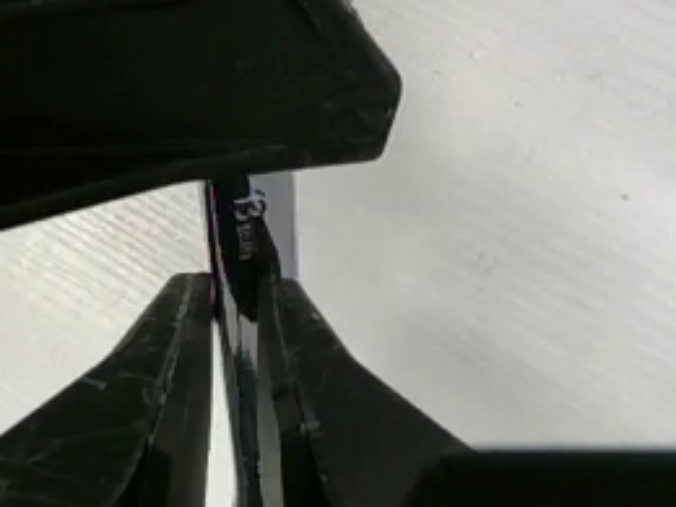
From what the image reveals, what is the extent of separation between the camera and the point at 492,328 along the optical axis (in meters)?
0.254

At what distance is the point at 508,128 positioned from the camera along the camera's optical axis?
0.240 meters

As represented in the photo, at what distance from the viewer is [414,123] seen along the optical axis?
0.796 ft

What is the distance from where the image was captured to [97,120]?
10.6cm

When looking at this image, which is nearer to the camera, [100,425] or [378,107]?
[100,425]

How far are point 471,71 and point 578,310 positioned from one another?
0.203 feet

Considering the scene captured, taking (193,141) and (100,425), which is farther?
(193,141)

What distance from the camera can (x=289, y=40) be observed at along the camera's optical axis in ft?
0.360

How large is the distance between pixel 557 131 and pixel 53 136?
0.511 feet

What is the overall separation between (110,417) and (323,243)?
0.545 ft

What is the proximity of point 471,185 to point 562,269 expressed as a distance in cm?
2.9

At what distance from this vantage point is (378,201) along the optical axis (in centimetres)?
25.0

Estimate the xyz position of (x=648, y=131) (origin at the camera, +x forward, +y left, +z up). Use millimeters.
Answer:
(235, -69, 28)

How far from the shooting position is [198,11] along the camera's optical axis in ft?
0.337

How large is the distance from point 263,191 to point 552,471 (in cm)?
10.6

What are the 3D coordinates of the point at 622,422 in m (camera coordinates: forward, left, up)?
(0.256, -0.067, -0.039)

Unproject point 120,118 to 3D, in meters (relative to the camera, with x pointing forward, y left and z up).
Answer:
(0.107, 0.023, 0.014)

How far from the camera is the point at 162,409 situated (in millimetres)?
96

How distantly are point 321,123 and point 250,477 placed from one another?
0.218 feet

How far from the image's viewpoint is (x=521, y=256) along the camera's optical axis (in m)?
0.248
